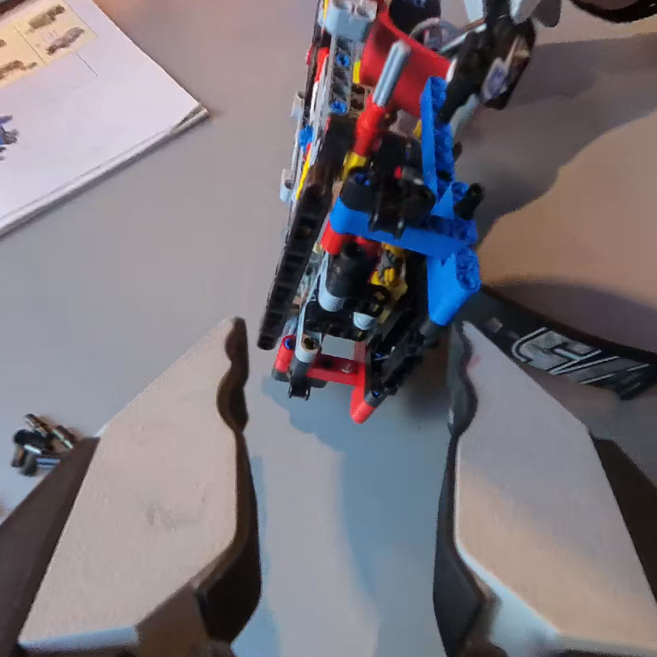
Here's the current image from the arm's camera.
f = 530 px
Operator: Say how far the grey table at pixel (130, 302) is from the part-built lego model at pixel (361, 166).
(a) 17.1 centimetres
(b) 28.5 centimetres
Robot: (a)
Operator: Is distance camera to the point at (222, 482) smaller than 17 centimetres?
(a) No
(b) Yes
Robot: (b)
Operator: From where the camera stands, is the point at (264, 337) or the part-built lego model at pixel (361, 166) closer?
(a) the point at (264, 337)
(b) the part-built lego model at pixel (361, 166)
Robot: (b)
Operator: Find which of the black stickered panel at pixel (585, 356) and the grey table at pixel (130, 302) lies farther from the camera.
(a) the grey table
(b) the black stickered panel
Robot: (a)
